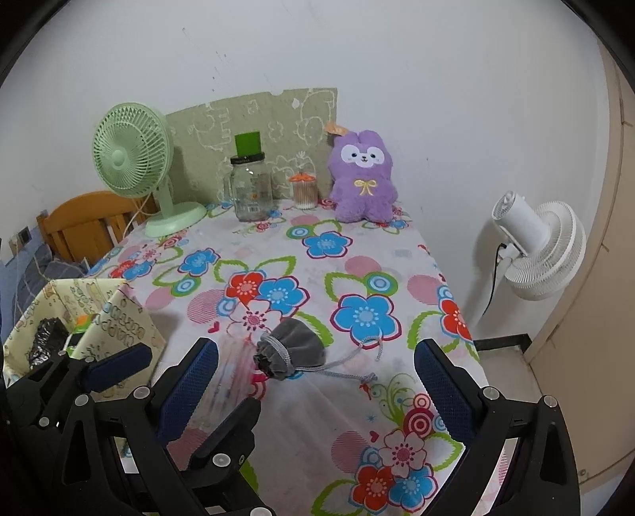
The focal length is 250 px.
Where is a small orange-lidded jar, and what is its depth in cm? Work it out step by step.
Position in the image: (305, 185)
Edge pixels: (293, 193), (317, 187)
Size in pixels = sqrt((317 - 293)^2 + (193 - 187)^2) = 25 px
Actual size: about 5.5 cm
Depth = focal length * actual size / size in pixels = 250 * 5.5 / 25 = 55.0 cm
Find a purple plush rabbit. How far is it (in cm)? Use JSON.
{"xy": [360, 164], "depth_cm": 44.7}
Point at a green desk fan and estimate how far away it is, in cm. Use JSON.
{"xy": [133, 145], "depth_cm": 31.9}
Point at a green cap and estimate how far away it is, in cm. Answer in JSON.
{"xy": [248, 142], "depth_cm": 41.1}
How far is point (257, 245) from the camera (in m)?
0.41
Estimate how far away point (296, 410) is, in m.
0.19
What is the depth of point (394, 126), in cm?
48.2
